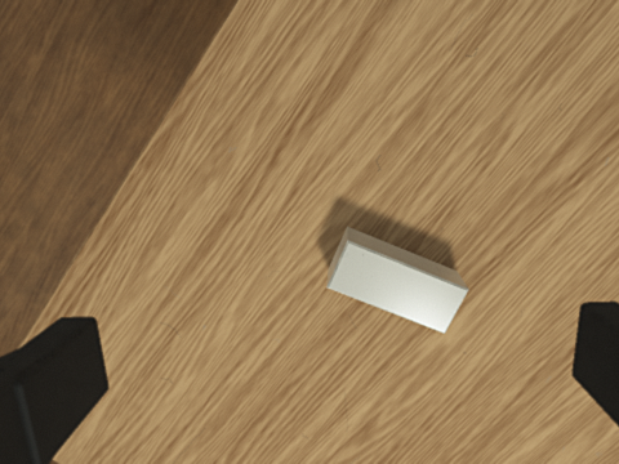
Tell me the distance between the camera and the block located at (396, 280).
23.7 centimeters

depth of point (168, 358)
29.5 centimeters

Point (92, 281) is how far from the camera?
28.3 centimeters

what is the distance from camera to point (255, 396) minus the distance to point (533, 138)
6.0 centimeters

